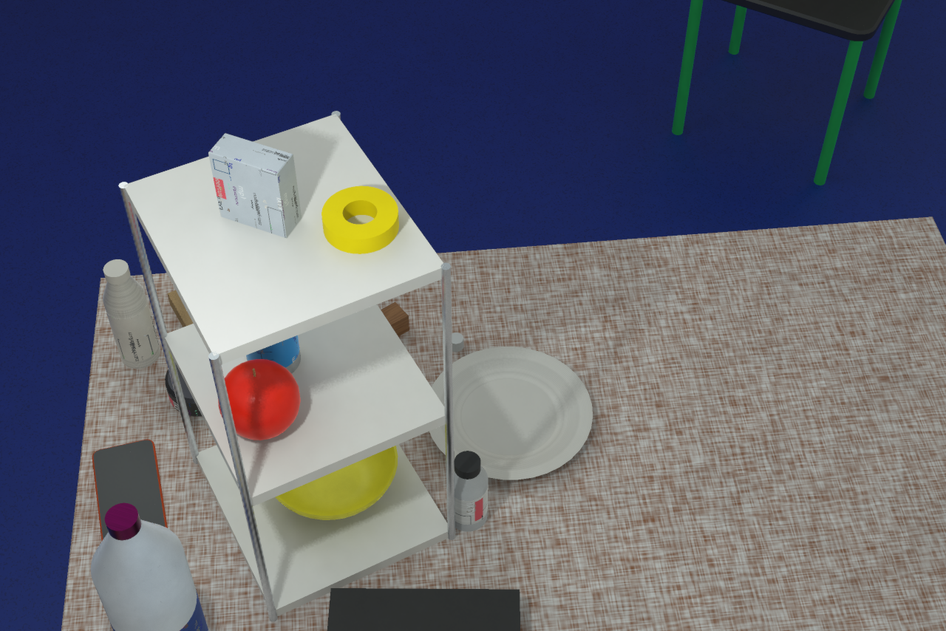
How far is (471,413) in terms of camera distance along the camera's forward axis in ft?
5.48

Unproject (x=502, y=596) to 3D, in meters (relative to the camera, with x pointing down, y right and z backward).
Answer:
(0.309, 0.032, -1.465)

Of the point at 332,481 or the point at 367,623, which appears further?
the point at 332,481

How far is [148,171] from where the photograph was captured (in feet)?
10.84

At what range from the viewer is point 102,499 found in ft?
5.19

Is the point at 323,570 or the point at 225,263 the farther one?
the point at 323,570

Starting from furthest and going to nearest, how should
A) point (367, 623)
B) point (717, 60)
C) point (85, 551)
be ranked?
point (717, 60) > point (85, 551) > point (367, 623)

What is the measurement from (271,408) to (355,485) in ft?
0.99

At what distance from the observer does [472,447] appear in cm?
163.3

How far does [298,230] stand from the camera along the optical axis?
1244 millimetres

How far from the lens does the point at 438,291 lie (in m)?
1.81

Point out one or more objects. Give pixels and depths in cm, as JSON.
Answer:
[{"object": "phone", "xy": [128, 481], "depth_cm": 159.8}, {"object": "bottle", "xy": [470, 492], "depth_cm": 150.4}]

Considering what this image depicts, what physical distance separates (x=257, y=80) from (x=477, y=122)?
1.995 feet

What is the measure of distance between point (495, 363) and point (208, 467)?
38.5 centimetres

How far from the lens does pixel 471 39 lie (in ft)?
12.00

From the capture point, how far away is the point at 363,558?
152.1 centimetres

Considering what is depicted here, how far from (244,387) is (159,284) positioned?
565 millimetres

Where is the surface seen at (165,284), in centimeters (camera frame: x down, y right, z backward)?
(-4.2, -42.1, -182.2)
